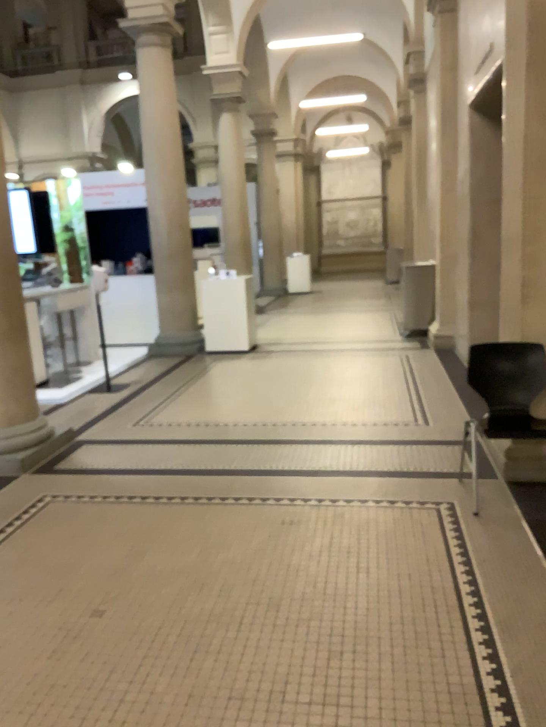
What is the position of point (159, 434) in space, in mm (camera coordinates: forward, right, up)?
(4719, -866, -609)

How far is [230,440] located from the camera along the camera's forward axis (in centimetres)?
456

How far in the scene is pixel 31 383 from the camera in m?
4.78

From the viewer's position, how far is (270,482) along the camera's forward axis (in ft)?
12.3

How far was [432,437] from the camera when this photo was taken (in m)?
4.34

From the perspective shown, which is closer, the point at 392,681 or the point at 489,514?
the point at 392,681

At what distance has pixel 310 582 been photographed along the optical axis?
8.66 ft

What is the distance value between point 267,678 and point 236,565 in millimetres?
756

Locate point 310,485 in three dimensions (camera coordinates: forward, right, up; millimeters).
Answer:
(3666, 229, -780)

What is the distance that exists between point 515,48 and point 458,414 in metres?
2.59

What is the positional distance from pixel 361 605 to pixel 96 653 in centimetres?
103

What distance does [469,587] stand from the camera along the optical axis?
2508 mm

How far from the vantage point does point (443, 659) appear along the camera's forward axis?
2131mm

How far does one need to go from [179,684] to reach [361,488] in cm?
176

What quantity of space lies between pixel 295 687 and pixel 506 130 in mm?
3262

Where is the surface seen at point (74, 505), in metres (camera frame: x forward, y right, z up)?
(3.55, -1.14, -0.87)

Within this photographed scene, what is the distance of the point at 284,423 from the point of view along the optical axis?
482cm

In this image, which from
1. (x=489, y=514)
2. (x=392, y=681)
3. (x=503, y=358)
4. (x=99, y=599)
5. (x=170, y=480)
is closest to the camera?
(x=392, y=681)

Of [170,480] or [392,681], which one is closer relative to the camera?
[392,681]

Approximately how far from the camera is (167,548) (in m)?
3.00

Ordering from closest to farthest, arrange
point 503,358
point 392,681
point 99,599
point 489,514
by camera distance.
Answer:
point 392,681, point 99,599, point 489,514, point 503,358

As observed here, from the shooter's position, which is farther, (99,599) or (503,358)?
(503,358)

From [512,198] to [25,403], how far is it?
3598 millimetres
